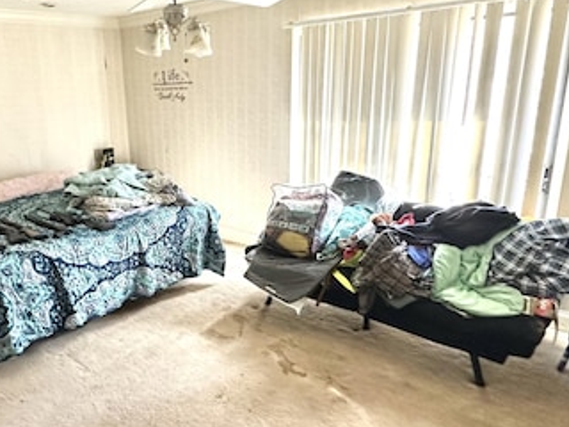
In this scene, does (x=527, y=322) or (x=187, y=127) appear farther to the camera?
(x=187, y=127)

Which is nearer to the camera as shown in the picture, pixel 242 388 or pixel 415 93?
pixel 242 388

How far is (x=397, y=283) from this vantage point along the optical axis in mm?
2615

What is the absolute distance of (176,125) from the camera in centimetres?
448

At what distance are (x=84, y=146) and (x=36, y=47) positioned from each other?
1078mm

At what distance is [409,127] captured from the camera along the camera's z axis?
3.37 m

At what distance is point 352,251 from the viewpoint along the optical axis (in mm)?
2843

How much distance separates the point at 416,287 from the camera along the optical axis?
2599mm

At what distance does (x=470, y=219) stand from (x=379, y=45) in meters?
1.35

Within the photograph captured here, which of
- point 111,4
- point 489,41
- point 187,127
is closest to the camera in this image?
point 489,41

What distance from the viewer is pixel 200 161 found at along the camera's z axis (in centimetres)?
444

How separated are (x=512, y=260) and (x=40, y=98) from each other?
3933 millimetres

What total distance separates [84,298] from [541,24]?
3.00 meters

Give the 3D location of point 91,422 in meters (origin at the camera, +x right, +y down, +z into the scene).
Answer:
(-0.91, 0.98, 2.01)

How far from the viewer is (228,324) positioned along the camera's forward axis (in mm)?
2958

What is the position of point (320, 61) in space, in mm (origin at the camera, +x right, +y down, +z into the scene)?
(223, -1151, 3615)

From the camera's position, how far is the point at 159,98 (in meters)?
4.53

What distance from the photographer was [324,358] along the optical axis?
2.70 meters

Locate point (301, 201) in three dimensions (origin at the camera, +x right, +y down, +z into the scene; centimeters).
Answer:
(7, -8, 310)

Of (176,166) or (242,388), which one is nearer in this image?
(242,388)

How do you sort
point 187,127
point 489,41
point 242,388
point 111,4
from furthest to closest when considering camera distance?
point 187,127
point 111,4
point 489,41
point 242,388

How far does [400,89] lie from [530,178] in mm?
929

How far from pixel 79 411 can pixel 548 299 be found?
2.28m
